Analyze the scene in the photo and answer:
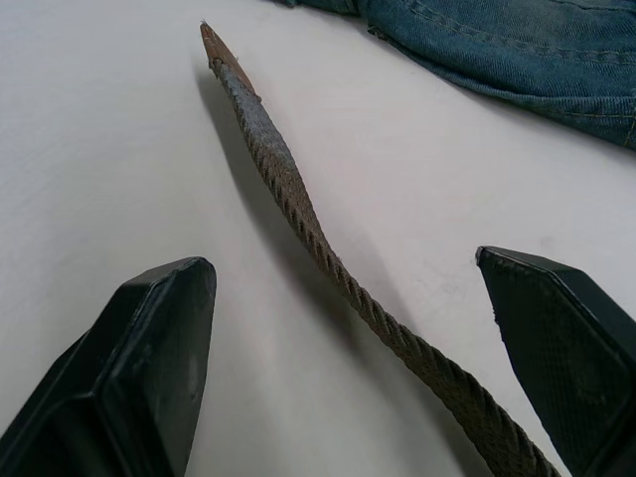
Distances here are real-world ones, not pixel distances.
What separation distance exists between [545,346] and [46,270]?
0.146 m

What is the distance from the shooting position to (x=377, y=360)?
11.9 cm

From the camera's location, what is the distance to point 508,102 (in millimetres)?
240

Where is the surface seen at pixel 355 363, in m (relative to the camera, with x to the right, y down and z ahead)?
(0.011, 0.039, 0.118)

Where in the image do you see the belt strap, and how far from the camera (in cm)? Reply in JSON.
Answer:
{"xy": [297, 213], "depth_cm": 12.7}

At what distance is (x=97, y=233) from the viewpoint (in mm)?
139

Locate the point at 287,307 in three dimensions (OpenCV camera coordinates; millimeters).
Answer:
(-10, 23, 126)

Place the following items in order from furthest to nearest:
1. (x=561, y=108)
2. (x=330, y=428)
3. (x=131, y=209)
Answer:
(x=561, y=108) > (x=131, y=209) > (x=330, y=428)

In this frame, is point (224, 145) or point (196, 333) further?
point (224, 145)

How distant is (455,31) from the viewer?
247mm

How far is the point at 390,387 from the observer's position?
114 mm

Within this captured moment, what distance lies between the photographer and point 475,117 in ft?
0.738

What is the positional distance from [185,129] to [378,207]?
3.60 inches

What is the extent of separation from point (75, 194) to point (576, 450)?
169 millimetres

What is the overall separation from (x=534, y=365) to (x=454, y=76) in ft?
0.726

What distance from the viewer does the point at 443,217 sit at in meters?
0.163

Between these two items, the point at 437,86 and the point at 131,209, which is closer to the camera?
the point at 131,209

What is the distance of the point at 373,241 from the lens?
0.151 metres
